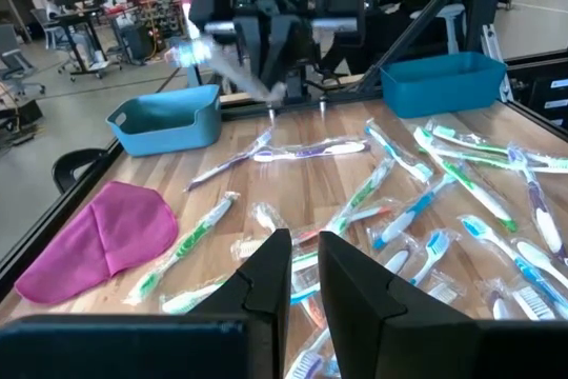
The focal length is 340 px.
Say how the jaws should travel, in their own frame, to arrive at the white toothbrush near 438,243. right 154 mm, down 108 mm and forward 208 mm
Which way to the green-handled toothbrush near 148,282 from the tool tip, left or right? left
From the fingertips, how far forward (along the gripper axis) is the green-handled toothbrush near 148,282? 214 mm
